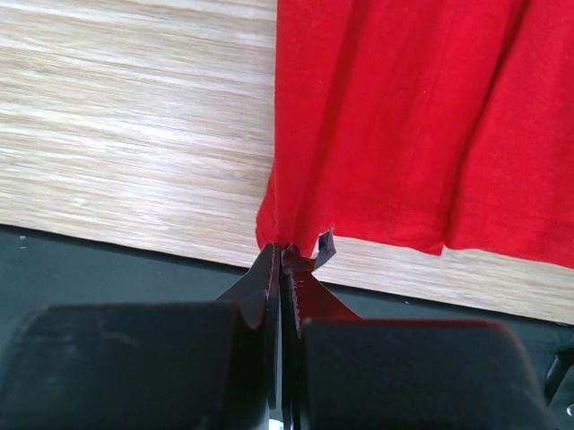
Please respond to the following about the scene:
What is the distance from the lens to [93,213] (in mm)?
202

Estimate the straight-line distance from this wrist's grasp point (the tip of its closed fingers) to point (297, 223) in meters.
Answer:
0.03

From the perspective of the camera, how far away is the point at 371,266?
19.6cm

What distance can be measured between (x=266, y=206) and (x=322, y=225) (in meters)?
0.03

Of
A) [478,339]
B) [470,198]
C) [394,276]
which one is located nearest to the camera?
[478,339]

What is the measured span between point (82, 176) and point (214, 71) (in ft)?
0.32

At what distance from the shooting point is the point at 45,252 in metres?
0.21

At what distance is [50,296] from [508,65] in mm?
285

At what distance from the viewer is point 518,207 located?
0.18m

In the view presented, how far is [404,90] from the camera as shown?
16.6cm

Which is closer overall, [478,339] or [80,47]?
[478,339]

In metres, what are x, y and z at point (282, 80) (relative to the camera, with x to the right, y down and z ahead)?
(-0.003, -0.064, 0.167)

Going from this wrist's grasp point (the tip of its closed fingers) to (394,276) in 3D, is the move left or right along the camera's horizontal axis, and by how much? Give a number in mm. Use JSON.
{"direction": "right", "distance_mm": 62}

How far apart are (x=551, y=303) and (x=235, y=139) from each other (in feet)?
0.64

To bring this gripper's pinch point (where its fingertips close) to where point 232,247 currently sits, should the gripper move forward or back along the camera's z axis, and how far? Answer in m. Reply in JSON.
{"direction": "forward", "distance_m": 0.051}

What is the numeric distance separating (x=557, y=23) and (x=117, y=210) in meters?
0.23

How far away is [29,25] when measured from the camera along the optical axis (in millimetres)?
171

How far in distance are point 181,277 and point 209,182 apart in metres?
0.06

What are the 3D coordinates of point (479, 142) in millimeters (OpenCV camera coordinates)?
(92, -34, 167)

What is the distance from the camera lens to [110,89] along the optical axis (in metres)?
0.18

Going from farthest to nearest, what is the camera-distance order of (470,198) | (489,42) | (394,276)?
(394,276) > (470,198) > (489,42)

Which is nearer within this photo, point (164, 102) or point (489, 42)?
point (489, 42)

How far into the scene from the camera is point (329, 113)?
0.17m

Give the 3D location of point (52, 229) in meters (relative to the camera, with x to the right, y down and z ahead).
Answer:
(-0.142, 0.009, 0.209)

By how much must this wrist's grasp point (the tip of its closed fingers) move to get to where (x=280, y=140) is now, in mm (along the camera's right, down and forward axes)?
(-1, -55, 26)

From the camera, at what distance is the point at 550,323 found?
19.7 cm

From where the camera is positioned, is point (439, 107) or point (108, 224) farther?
point (108, 224)
